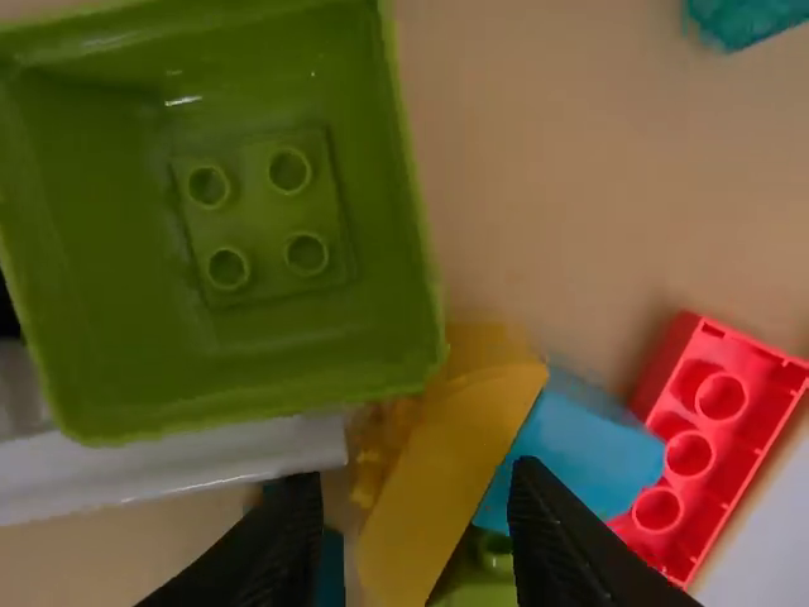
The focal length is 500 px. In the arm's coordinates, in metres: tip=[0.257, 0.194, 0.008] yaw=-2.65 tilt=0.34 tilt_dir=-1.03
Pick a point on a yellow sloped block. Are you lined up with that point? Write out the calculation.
Yellow sloped block: at (436, 487)
Where the gripper would land: (418, 476)
Gap right in the image ≈ 0.003 m
Gap up in the image ≈ -0.003 m
Image right, in the arm's axes = (cos(yaw), sin(yaw)) = (cos(-2.65), sin(-2.65)) = (-0.882, -0.472)
Image up, in the arm's axes = (-sin(yaw), cos(yaw)) = (0.472, -0.882)
Move = gap right · image right + gap up · image up = 0.003 · (-0.882, -0.472) + (-0.003) · (0.472, -0.882) = (-0.004, 0.001) m
Target = tip + move = (0.257, 0.194) + (-0.004, 0.001) = (0.253, 0.195) m
Distance to move = √((-0.004)² + 0.001²) = 0.004 m
Lined up (within 0.02 m)? 0.004 < 0.02, so yes
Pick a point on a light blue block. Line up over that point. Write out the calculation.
Light blue block: at (580, 441)
Where the gripper would land: (418, 476)
Gap right in the image ≈ 0.033 m
Gap up in the image ≈ 0.006 m
Image right, in the arm's axes = (cos(yaw), sin(yaw)) = (cos(-2.65), sin(-2.65)) = (-0.882, -0.472)
Image up, in the arm's axes = (-sin(yaw), cos(yaw)) = (0.472, -0.882)
Move = gap right · image right + gap up · image up = 0.033 · (-0.882, -0.472) + 0.006 · (0.472, -0.882) = (-0.026, -0.021) m
Target = tip + move = (0.257, 0.194) + (-0.026, -0.021) = (0.231, 0.173) m
Distance to move = √((-0.026)² + (-0.021)²) = 0.033 m
Already lined up (within 0.02 m)? 0.033 ≥ 0.02, so no
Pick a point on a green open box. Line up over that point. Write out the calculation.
Green open box: at (228, 254)
Where the gripper would land: (418, 476)
Gap right in the image ≈ -0.043 m
Gap up in the image ≈ 0.045 m
Image right, in the arm's axes = (cos(yaw), sin(yaw)) = (cos(-2.65), sin(-2.65)) = (-0.882, -0.472)
Image up, in the arm's axes = (-sin(yaw), cos(yaw)) = (0.472, -0.882)
Move = gap right · image right + gap up · image up = -0.043 · (-0.882, -0.472) + 0.045 · (0.472, -0.882) = (0.059, -0.019) m
Target = tip + move = (0.257, 0.194) + (0.059, -0.019) = (0.316, 0.175) m
Distance to move = √(0.059² + (-0.019)²) = 0.062 m
Already lined up (within 0.02 m)? 0.062 ≥ 0.02, so no
